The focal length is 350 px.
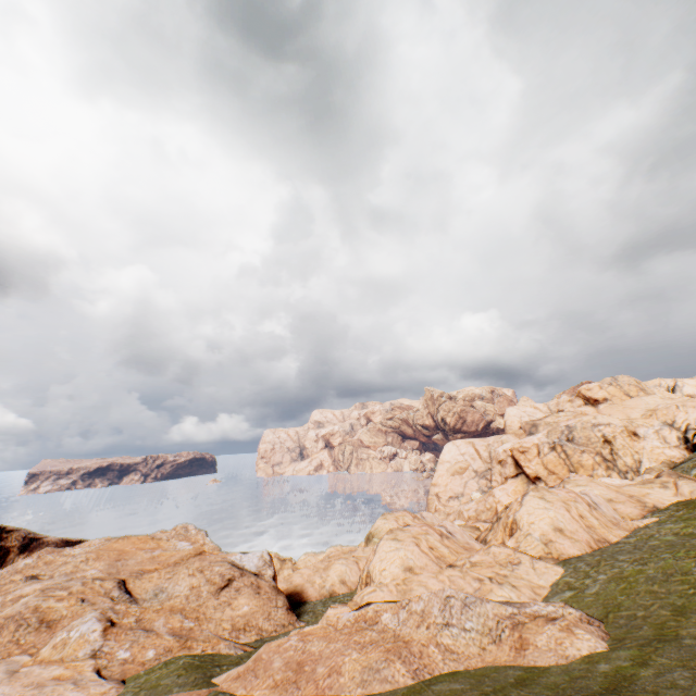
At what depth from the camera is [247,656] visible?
852 inches

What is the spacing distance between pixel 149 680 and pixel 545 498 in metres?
35.8

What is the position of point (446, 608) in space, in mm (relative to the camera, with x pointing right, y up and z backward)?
(5029, -13308, -17781)

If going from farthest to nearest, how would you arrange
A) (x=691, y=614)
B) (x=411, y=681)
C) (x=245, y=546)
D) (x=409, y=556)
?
(x=245, y=546)
(x=409, y=556)
(x=691, y=614)
(x=411, y=681)

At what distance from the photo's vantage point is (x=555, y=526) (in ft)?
107

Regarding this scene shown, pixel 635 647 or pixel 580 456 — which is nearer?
pixel 635 647

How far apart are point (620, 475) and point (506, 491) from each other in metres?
20.8

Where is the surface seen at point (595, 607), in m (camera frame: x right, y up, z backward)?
(13.84, -14.51, -19.47)

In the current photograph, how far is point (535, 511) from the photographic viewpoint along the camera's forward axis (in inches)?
1368

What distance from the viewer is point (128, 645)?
22.1 meters

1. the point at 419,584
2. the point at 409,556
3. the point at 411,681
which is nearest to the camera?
the point at 411,681

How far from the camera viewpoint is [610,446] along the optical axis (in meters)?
67.1

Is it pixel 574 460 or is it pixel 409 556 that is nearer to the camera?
pixel 409 556

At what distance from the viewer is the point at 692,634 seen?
1409cm

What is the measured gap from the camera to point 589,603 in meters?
20.2

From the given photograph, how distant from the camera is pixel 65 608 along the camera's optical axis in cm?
2505

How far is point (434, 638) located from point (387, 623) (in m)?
2.91

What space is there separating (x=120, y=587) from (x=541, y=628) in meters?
31.6

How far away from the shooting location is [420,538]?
33.2m

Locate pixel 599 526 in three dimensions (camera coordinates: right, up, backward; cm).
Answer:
(2455, -1745, -3394)

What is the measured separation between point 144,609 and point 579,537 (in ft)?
121

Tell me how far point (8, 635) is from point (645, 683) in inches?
1378

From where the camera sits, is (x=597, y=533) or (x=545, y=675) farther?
(x=597, y=533)
